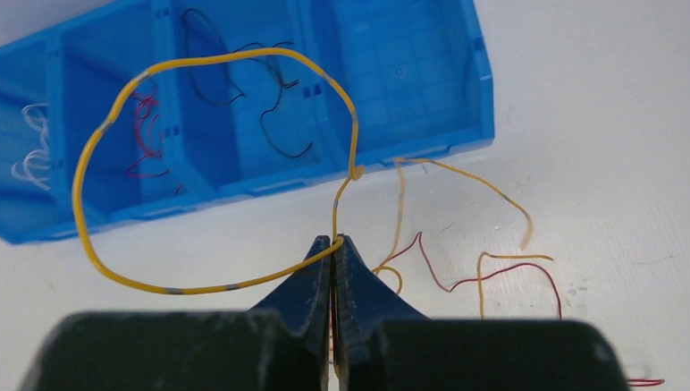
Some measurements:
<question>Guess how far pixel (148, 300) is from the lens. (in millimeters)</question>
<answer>Roughly 494 mm.</answer>
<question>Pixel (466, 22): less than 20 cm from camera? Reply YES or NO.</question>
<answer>NO.</answer>
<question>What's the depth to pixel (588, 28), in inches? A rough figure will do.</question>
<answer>Roughly 16 in.</answer>
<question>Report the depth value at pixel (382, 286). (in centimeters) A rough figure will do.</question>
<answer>Roughly 9 cm.</answer>
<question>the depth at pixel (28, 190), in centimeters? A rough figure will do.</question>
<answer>Roughly 52 cm.</answer>
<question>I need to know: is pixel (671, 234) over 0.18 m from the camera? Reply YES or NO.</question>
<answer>YES.</answer>
